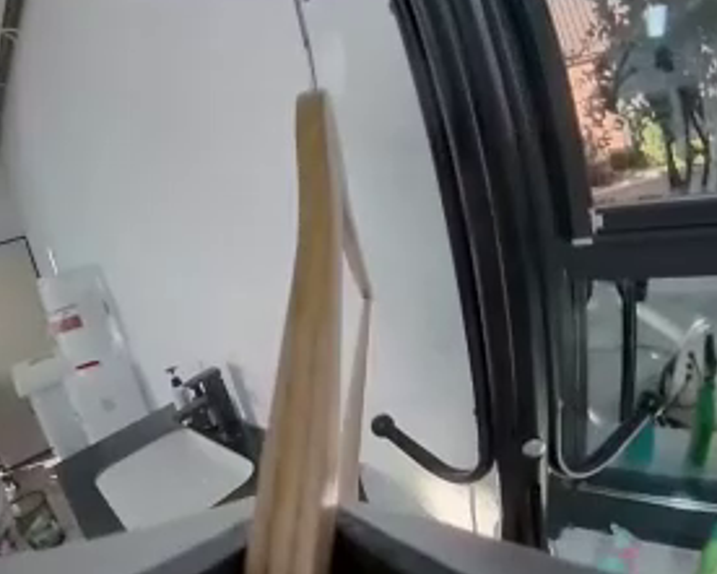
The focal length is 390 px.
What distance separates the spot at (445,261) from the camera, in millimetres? 487 millimetres
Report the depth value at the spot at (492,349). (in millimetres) 196 millimetres
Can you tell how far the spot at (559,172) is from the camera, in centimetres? 58 centimetres
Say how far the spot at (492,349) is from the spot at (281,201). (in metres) 0.52 metres
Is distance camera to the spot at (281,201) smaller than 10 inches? nope
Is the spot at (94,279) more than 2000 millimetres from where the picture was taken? nope
